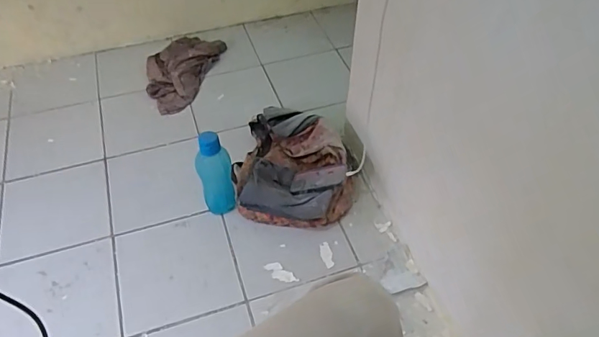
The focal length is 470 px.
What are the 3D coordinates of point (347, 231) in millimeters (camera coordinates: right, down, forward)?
(139, 181, 1353)

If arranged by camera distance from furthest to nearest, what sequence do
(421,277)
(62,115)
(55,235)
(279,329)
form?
(62,115)
(55,235)
(421,277)
(279,329)

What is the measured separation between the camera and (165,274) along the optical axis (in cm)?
125.2

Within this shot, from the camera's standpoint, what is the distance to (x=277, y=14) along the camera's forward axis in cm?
213.3

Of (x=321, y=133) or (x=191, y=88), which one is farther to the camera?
(x=191, y=88)

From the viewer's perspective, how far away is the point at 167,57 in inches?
72.37

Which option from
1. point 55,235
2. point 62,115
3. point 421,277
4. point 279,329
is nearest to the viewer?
point 279,329

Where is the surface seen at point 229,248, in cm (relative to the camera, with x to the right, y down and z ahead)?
(-19.7, 22.4, 130.8)

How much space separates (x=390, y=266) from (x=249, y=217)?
410 millimetres

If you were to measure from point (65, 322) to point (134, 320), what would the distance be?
6.85 inches

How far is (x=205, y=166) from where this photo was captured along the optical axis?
1.233m

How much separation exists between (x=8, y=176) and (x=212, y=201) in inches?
27.60

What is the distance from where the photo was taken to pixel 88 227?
136.7 cm

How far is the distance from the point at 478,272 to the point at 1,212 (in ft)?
4.572

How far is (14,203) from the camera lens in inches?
56.94

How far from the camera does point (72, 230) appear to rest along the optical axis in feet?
4.470

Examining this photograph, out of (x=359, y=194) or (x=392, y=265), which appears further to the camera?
(x=359, y=194)

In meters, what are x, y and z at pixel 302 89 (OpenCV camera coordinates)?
(0.011, -0.318, 1.894)

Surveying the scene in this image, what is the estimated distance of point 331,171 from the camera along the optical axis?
132.0 centimetres

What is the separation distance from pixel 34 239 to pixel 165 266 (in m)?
0.421

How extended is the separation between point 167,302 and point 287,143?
568 millimetres

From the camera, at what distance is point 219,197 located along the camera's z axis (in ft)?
4.409
